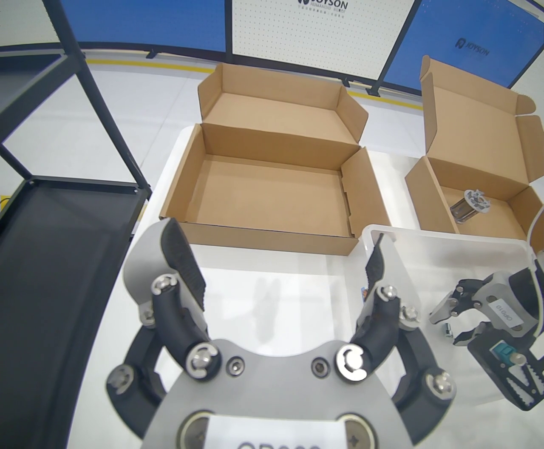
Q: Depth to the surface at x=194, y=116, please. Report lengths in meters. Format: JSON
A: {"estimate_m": 1.3}
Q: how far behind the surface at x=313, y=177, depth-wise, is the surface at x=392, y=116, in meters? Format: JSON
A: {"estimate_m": 1.3}
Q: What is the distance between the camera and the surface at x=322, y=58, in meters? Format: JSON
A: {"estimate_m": 1.6}
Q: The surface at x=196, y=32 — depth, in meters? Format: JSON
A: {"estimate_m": 1.5}
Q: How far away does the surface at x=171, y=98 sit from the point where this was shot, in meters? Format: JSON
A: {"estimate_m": 1.4}
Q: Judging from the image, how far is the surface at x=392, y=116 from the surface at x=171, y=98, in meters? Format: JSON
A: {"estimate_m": 1.8}
